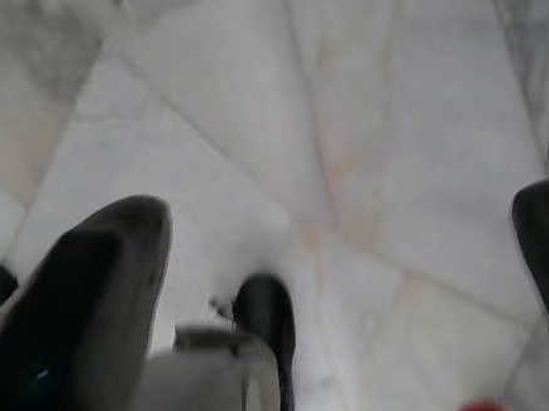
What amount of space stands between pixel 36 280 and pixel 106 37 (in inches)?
25.36

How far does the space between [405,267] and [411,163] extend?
13.0 centimetres

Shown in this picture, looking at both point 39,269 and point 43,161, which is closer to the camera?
point 39,269

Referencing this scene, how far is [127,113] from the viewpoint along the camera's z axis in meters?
0.65

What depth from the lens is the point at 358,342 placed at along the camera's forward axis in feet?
2.15

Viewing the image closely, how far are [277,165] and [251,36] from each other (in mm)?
166

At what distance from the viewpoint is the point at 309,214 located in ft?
2.13

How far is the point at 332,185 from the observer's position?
0.65 m

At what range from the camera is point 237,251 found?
655 mm

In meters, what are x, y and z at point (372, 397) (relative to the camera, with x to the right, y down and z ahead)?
(0.124, 0.243, 0.659)

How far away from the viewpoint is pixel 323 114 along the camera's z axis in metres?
0.64

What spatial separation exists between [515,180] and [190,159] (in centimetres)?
40.7

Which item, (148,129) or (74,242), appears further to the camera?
(148,129)

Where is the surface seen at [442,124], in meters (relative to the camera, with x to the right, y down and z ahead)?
(0.209, -0.101, 0.637)

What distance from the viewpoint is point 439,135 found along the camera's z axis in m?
0.64

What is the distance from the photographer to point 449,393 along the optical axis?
654 millimetres

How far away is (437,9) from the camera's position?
626mm

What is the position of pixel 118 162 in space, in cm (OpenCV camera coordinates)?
(-20.2, -5.6, 65.2)

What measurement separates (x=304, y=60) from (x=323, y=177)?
15.0cm

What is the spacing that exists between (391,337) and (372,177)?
202 mm

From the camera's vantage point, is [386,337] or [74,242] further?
[386,337]
